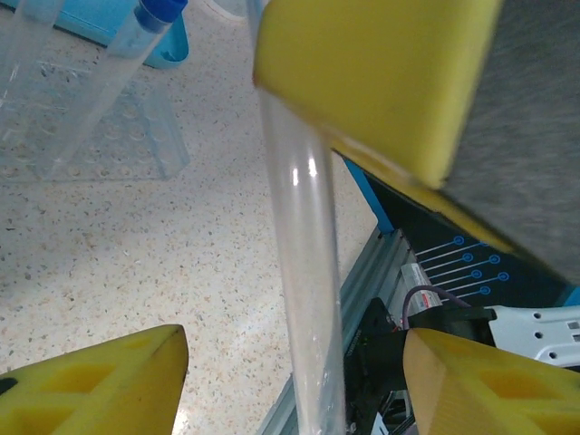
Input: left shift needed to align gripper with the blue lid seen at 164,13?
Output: Yes
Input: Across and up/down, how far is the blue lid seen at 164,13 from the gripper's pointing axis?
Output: Left: 5.2 centimeters, then up: 8.2 centimeters
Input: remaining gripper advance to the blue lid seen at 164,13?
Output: Roughly 9.0 centimeters
